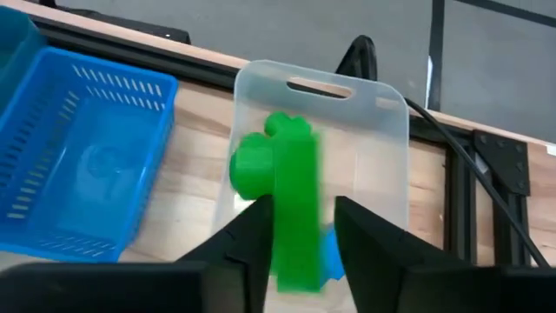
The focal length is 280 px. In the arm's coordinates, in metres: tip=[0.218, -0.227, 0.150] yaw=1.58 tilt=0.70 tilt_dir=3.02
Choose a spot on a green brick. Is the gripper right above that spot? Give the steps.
Green brick: at (291, 204)
Going straight down, the gripper lands at: (305, 205)
Gap right in the image ≈ -0.005 m
Gap up in the image ≈ -0.001 m
Image right, in the arm's axes = (cos(yaw), sin(yaw)) = (cos(1.58), sin(1.58)) = (-0.009, 1.000)
Image up, in the arm's axes = (-sin(yaw), cos(yaw)) = (-1.000, -0.009)
Move = gap right × image right + gap up × image up = -0.005 × (-0.009, 1.000) + (-0.001) × (-1.000, -0.009) = (0.001, -0.005) m
Target = tip + move = (0.218, -0.227) + (0.001, -0.005) = (0.219, -0.232) m
Distance to move = √(0.001² + (-0.005)²) = 0.005 m
Lined up (within 0.02 m)? 0.005 < 0.02, so yes
